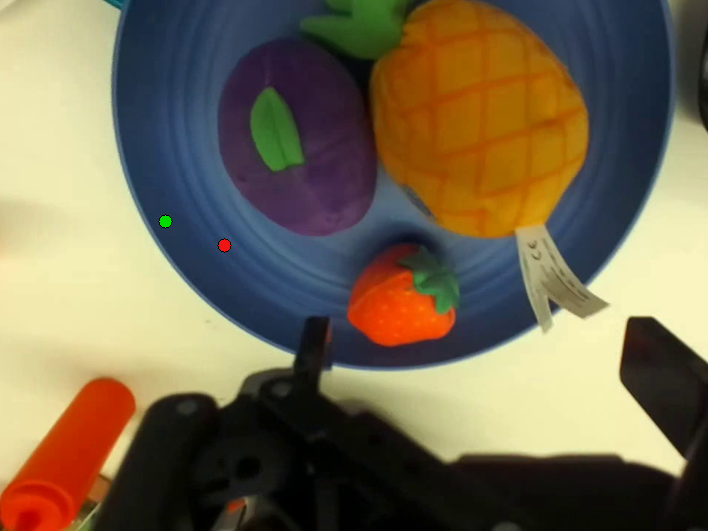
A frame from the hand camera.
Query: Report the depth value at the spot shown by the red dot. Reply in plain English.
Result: Roughly 0.295 m from the viewpoint.
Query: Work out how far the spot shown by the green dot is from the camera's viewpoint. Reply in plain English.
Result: Roughly 0.275 m.
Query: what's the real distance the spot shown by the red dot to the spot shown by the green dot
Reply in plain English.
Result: Just about 0.034 m.
